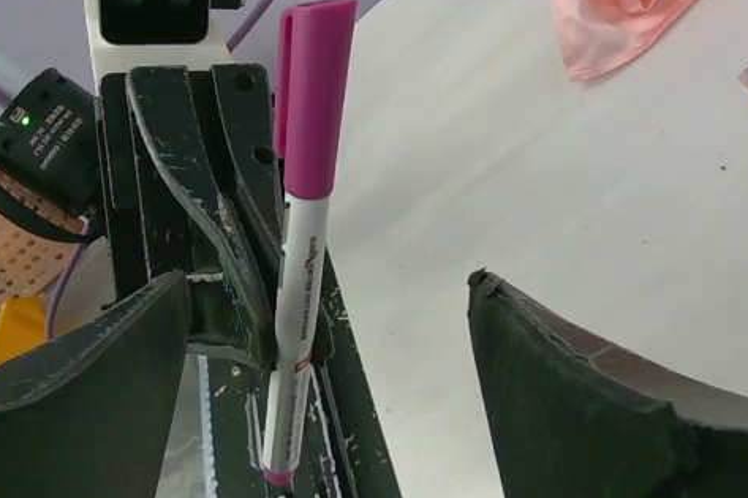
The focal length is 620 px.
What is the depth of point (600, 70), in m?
0.464
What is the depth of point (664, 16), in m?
0.458
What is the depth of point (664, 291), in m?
0.352
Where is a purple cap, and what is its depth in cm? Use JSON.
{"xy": [315, 30], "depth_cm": 11.2}
